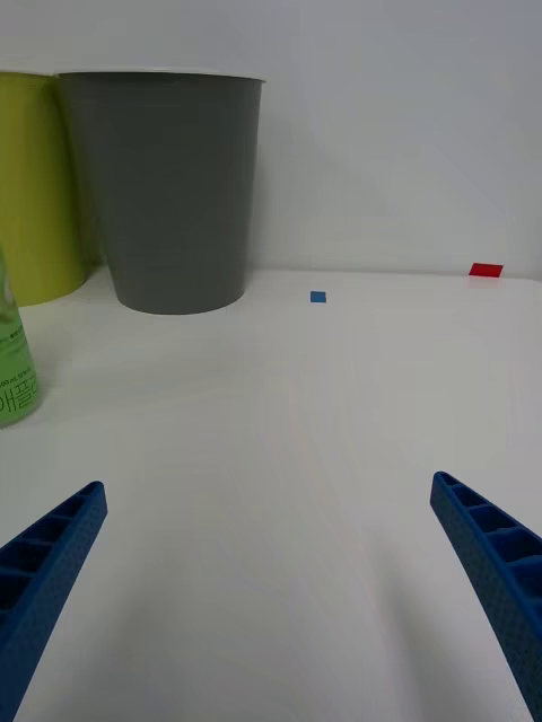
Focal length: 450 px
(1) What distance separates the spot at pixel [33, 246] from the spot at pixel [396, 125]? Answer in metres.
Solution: 0.447 m.
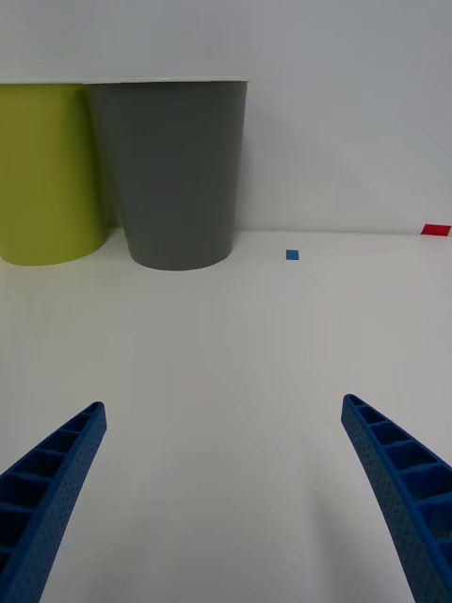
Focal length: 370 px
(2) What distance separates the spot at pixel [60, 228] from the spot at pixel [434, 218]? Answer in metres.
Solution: 0.592 m.
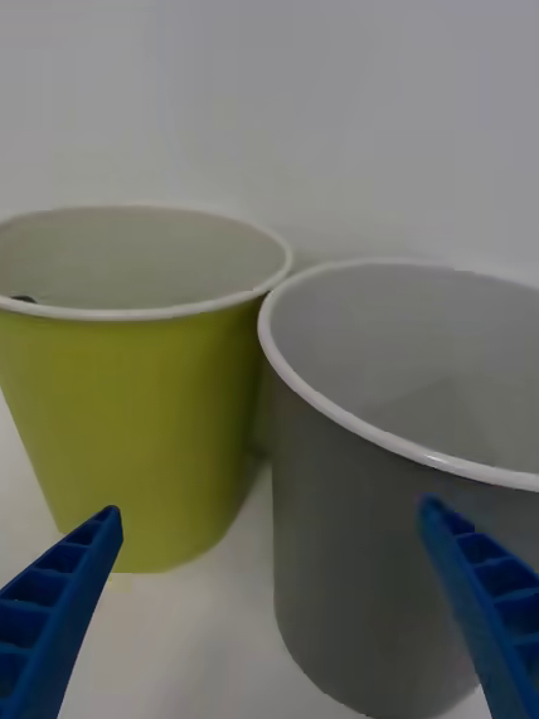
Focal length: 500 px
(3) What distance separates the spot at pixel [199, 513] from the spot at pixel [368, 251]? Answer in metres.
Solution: 0.222 m.
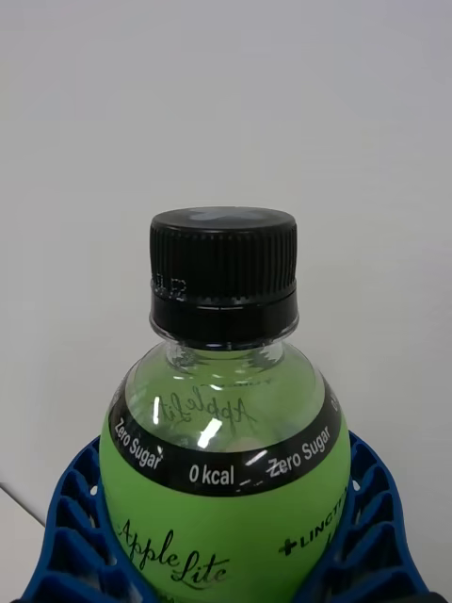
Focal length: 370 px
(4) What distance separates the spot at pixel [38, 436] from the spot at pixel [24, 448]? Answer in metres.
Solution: 0.046 m.
